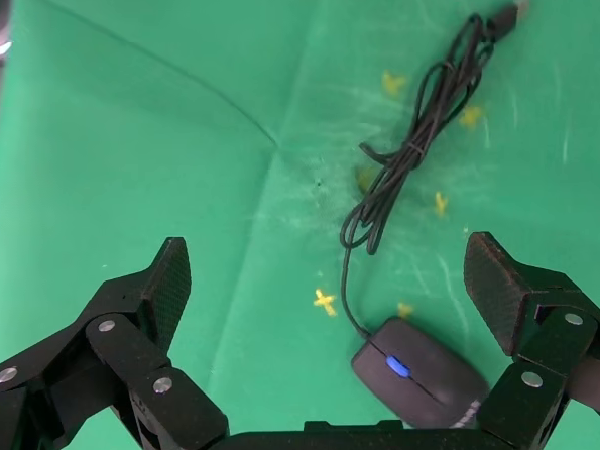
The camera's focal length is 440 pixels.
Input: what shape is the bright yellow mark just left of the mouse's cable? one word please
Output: cross
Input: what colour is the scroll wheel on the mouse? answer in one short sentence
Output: the scroll wheel is blue.
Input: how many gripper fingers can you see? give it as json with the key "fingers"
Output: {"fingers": 2}
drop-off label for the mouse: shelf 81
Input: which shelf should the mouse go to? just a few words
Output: shelf 81
Input: Determine whether the black mouse at pixel [417, 374] or the surface at [101, 348] is closer to the camera.
Output: the surface at [101, 348]
